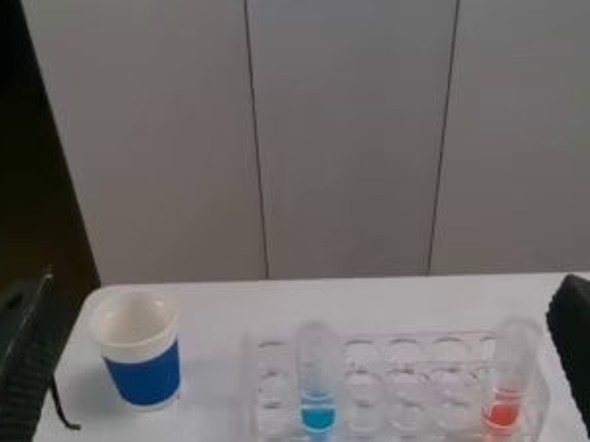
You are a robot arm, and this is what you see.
Query: Figure out the length of the blue-sleeved cup at (137, 316). Measure in centimetres. Round it.
Result: It comes to about 11 centimetres.
Query: Teleop here, how wide is the blue-sleeved cup at (137, 316) so I can set the jaws? Measure in centimetres. Round it.
Result: The blue-sleeved cup at (137, 316): about 6 centimetres.
Query: How far is the blue-sleeved cup at (137, 316) from where the picture was taken? Measure in centimetres. Round it.
Result: The camera is 57 centimetres from the blue-sleeved cup at (137, 316).
